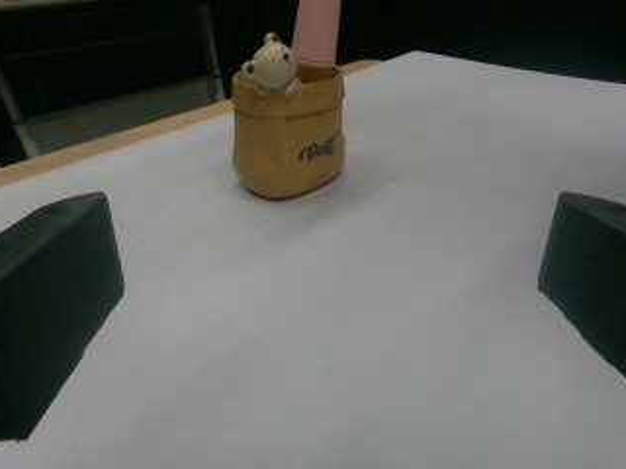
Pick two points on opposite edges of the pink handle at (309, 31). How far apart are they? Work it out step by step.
Physical size: about 2.8 cm
Edges: (293, 30), (336, 34)
Apparent size = sqrt((336 - 293)^2 + (34 - 30)^2) = 43 px
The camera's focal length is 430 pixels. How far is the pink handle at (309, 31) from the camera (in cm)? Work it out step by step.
Depth = focal length * physical size / apparent size = 430 * 2.8 / 43 = 28.0 cm
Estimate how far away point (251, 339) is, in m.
0.199
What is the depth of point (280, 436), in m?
0.158
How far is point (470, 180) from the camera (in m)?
0.316
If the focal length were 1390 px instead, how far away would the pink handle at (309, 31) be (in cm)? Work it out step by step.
Depth = focal length * physical size / apparent size = 1390 * 2.8 / 43 = 90.5 cm
